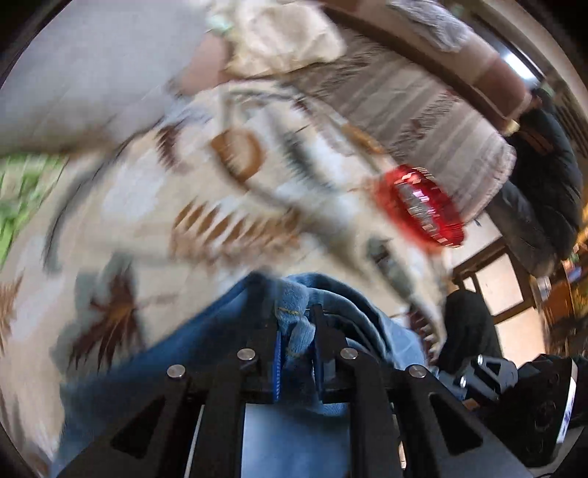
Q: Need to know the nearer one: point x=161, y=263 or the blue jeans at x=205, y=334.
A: the blue jeans at x=205, y=334
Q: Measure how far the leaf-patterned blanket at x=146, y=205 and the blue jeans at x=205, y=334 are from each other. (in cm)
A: 17.1 cm
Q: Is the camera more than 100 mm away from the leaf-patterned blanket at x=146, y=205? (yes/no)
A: yes
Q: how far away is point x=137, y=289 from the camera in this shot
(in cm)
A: 17.8 cm
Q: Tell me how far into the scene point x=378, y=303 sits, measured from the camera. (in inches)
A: 10.3 in
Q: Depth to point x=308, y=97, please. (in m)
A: 0.519 m
